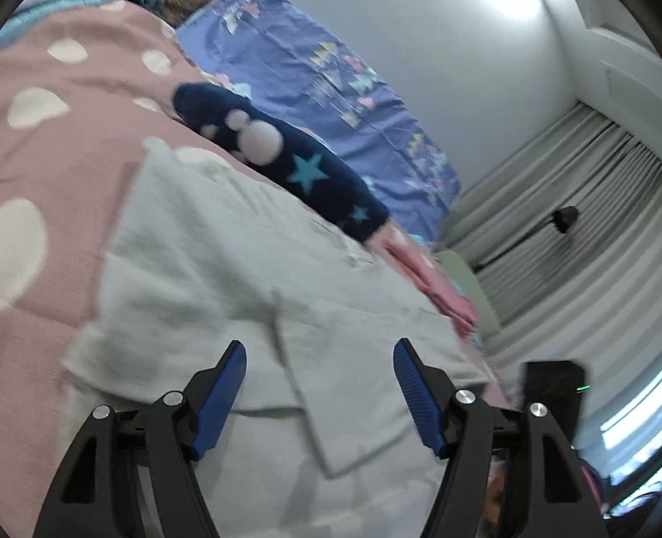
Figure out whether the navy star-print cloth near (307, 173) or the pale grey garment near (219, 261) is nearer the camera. the pale grey garment
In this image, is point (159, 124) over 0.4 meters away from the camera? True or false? false
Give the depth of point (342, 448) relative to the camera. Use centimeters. about 14 centimeters
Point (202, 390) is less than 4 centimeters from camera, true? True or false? false
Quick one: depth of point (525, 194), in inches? about 51 inches
